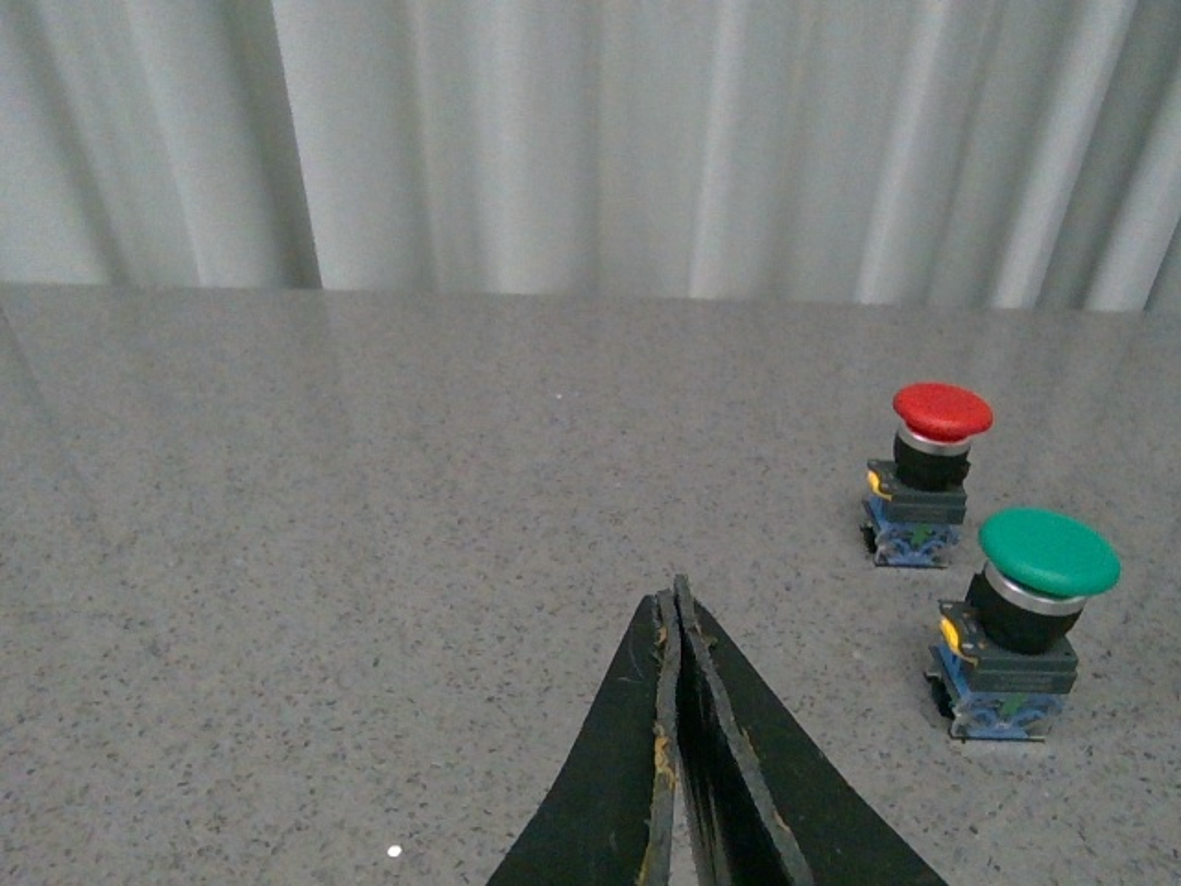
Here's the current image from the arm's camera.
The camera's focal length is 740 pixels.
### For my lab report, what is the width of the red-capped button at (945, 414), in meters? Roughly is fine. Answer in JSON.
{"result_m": 0.04}

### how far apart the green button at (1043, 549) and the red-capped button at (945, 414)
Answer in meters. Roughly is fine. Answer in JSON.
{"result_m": 0.09}

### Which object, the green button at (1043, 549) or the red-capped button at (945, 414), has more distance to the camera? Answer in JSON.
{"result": "red-capped button"}

